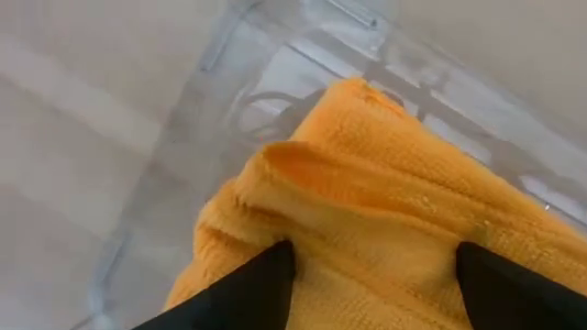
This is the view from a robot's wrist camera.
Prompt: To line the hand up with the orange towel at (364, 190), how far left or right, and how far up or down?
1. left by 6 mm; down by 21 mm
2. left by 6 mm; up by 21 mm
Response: 2

